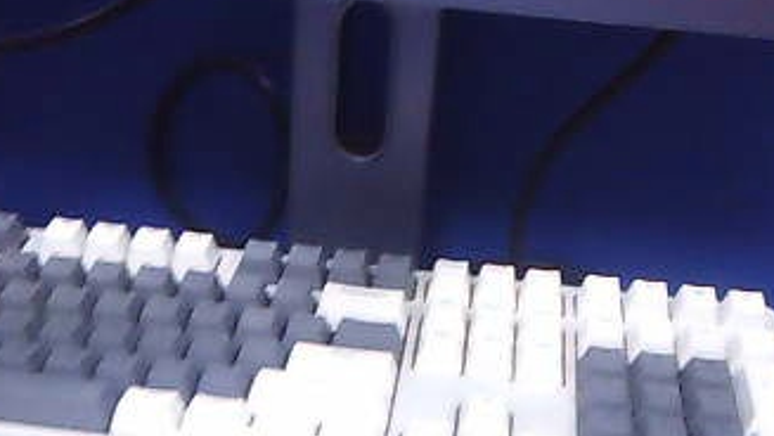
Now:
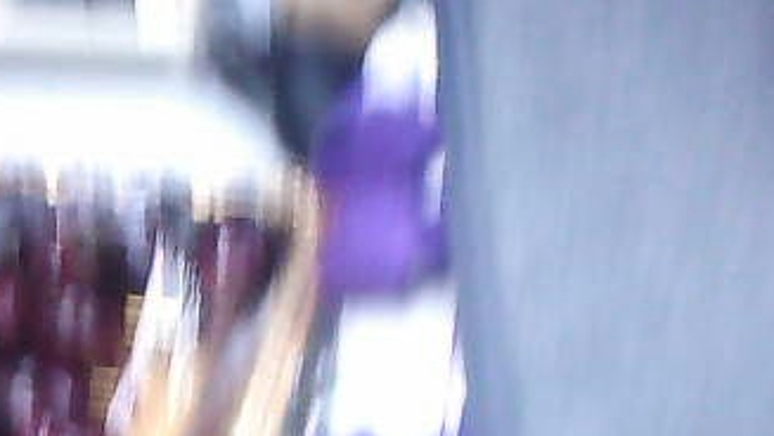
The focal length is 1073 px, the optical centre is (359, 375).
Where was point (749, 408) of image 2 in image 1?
out of view
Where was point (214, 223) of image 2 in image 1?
out of view
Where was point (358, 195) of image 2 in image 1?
out of view
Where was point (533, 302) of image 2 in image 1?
out of view
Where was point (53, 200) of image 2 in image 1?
out of view
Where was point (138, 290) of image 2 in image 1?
out of view
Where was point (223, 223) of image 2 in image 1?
out of view
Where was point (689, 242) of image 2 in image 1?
out of view
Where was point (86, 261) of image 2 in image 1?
out of view
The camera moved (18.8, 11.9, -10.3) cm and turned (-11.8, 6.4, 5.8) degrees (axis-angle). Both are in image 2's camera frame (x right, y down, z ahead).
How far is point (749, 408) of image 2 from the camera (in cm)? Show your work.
In image 1: out of view, so can't triangulate
Depth by eye ≈ 22.6 cm
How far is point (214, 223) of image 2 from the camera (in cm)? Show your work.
In image 1: out of view, so can't triangulate
Depth by eye ≈ 34.3 cm
